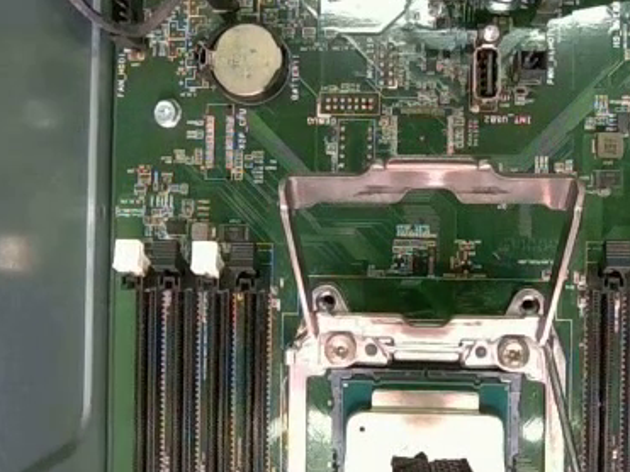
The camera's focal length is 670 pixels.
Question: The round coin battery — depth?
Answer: That's 18.4 cm.

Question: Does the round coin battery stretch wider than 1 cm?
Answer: Yes.

